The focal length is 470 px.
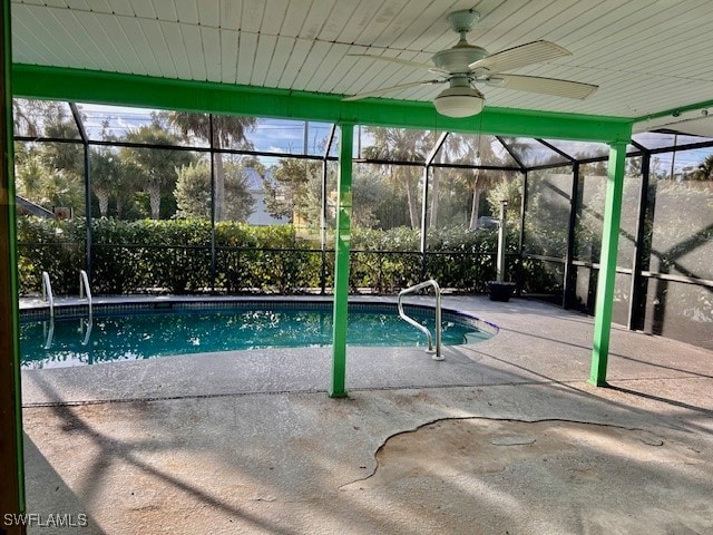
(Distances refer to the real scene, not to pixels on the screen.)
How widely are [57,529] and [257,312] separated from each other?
588cm

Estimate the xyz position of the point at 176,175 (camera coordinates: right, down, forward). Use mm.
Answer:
(-4815, -2460, 12711)

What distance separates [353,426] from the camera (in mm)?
3326

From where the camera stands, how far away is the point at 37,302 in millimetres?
7059

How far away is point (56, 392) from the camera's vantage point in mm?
3709

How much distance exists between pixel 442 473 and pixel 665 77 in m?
2.96

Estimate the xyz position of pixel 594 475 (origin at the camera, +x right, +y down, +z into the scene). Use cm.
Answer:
(141, 123, 281)

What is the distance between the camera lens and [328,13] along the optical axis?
2.32 meters

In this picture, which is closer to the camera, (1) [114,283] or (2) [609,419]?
(2) [609,419]

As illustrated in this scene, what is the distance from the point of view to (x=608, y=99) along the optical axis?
3.72 m

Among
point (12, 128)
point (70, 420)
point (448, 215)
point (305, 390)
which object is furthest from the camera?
point (448, 215)

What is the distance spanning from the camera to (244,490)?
2.52 metres

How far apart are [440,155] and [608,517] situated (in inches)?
283

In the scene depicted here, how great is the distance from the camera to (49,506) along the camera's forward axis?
7.57 ft

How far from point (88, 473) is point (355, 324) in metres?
5.27

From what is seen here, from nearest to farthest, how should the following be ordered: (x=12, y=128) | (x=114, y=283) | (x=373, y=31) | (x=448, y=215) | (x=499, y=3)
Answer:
(x=12, y=128)
(x=499, y=3)
(x=373, y=31)
(x=114, y=283)
(x=448, y=215)

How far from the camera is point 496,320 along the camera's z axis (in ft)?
22.9

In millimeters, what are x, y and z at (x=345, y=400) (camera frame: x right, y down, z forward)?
(-84, 1060, 3781)

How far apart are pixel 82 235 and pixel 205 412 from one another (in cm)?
597

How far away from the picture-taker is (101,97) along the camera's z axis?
11.0ft

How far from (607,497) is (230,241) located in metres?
7.34

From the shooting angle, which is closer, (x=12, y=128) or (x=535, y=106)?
(x=12, y=128)

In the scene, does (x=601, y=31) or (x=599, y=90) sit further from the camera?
(x=599, y=90)
